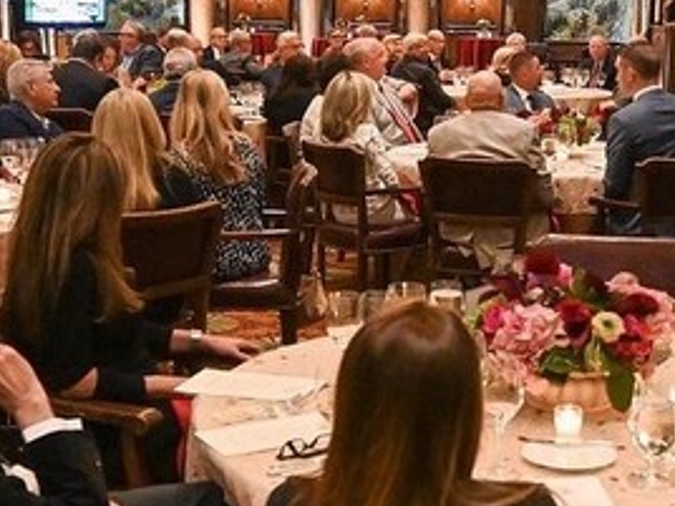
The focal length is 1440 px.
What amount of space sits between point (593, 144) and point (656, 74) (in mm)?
917

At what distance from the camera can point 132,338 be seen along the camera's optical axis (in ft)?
12.3

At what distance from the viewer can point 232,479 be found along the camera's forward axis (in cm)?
261

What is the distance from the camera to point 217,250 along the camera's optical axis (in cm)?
507

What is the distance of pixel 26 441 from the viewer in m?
2.41

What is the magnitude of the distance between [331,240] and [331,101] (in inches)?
27.7

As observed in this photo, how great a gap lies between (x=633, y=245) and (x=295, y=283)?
185 centimetres

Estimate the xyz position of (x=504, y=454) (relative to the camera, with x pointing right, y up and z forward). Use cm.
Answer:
(31, -37, 263)

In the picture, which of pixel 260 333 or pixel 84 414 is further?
pixel 260 333

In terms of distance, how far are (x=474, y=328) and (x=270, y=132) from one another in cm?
643

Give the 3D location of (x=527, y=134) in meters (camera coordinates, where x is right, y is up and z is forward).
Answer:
(0.89, 0.55, 6.72)

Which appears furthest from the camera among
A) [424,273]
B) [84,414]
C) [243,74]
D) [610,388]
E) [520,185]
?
[243,74]

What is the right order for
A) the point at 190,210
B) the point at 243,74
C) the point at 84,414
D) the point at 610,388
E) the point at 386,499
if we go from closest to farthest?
the point at 386,499 → the point at 610,388 → the point at 84,414 → the point at 190,210 → the point at 243,74

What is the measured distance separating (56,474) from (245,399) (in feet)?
2.29

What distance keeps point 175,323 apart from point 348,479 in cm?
300

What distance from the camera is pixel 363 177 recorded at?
6.73m

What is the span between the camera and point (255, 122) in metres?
10.1

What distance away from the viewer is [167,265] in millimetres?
4515

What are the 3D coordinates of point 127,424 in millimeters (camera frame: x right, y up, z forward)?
(-485, -398, 3385)

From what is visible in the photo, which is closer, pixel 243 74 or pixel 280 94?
pixel 280 94

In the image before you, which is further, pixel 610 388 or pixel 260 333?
pixel 260 333

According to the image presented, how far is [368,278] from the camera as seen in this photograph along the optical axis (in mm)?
7736

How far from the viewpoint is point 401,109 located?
8.57 m
